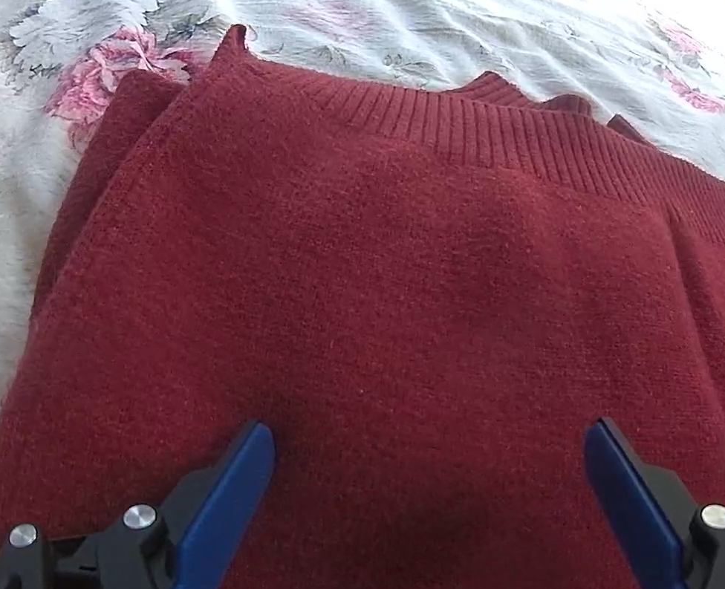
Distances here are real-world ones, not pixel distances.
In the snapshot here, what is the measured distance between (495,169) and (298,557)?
0.562 ft

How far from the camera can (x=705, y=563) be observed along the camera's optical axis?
5.2 centimetres

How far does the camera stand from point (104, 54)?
0.713ft

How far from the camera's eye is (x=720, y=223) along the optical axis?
0.221 m

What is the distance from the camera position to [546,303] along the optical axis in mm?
158

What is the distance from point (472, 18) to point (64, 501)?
431 millimetres

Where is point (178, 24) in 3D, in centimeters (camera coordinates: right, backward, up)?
(-13.5, -26.0, 18.6)

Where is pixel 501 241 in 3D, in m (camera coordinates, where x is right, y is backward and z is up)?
(0.053, -0.168, 0.021)

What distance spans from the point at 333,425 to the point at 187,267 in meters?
0.067

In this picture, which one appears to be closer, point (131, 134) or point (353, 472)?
point (353, 472)

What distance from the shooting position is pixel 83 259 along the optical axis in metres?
0.131

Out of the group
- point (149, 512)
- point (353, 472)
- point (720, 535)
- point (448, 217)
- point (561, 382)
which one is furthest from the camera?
point (448, 217)

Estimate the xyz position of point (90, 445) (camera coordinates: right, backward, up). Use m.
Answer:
(-0.072, -0.099, -0.038)

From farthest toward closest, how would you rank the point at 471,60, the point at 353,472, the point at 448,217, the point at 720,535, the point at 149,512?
the point at 471,60
the point at 448,217
the point at 353,472
the point at 149,512
the point at 720,535

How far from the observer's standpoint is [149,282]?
13.3 centimetres

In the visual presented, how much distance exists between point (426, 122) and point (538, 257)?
0.084 meters

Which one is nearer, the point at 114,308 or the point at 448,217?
the point at 114,308

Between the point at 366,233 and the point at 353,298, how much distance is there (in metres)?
0.026

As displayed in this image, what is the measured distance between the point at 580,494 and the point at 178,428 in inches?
4.85

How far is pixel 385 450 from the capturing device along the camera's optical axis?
0.407ft

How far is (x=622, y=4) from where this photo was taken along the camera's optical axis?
0.507 meters

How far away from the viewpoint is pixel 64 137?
0.181m

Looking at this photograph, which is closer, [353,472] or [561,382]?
[353,472]
